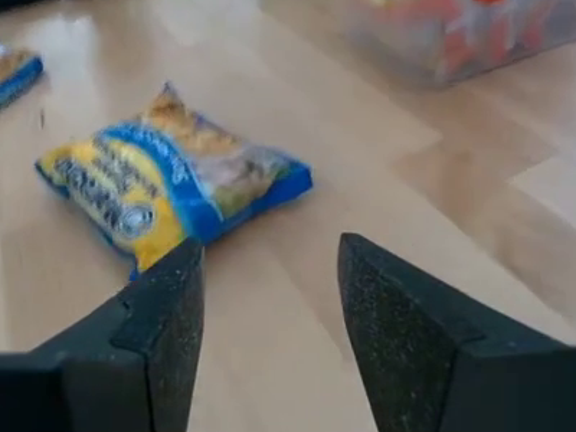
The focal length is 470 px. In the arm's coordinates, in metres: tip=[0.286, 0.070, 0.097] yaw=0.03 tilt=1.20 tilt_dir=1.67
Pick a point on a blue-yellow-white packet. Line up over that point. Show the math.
Blue-yellow-white packet: at (164, 177)
Where the gripper would land: (305, 427)
Offset right in the image: about -0.059 m
Offset up in the image: about 0.123 m
Image right, in the arm's axes = (cos(yaw), sin(yaw)) = (cos(0.03), sin(0.03)) = (1.000, 0.030)
Image up, in the arm's axes = (-sin(yaw), cos(yaw)) = (-0.030, 1.000)
Move = offset right * image right + offset up * image up = -0.059 * (1.000, 0.030) + 0.123 * (-0.030, 1.000) = (-0.063, 0.121) m
New position = tip + move = (0.286, 0.070) + (-0.063, 0.121) = (0.223, 0.191) m
Length of the move = sqrt((-0.063)^2 + 0.121^2) = 0.136 m
Lined up before moving (within 0.02 m)? 0.136 >= 0.02, so no
